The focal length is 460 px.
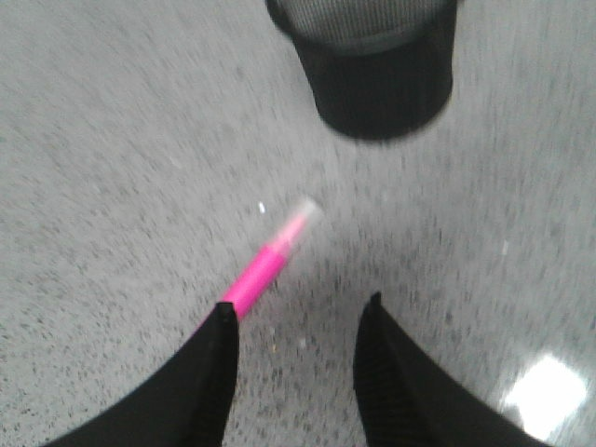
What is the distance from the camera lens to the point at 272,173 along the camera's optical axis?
0.884 ft

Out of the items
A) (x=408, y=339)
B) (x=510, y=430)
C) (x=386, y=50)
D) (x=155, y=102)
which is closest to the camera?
(x=510, y=430)

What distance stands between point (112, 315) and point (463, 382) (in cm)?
19.4

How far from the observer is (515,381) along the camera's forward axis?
20.8cm

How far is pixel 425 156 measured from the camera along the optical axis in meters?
0.25

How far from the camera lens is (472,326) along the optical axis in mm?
219

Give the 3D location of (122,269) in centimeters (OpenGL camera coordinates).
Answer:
(-10.6, -3.9, -27.7)

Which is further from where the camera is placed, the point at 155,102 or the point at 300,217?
the point at 155,102

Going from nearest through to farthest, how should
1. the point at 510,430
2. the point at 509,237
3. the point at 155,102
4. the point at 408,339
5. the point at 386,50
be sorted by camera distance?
the point at 510,430 → the point at 408,339 → the point at 386,50 → the point at 509,237 → the point at 155,102

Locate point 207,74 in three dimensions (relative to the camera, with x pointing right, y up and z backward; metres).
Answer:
(-0.060, 0.086, -0.303)

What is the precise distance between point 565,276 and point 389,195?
0.09 metres

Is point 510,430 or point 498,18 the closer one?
point 510,430

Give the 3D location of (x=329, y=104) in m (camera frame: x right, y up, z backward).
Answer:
(0.016, 0.053, -0.241)

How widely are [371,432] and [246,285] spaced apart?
0.484 feet

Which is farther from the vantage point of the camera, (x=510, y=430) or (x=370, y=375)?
(x=370, y=375)

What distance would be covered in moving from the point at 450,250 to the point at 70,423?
22.7 cm

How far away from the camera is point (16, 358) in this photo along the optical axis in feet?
0.91

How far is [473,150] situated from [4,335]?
11.70 inches

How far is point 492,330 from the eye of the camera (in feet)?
0.71

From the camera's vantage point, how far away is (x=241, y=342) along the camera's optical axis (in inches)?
9.67

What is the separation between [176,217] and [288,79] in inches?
4.30

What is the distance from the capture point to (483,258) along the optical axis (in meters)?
0.23

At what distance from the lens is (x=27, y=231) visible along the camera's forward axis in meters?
0.30
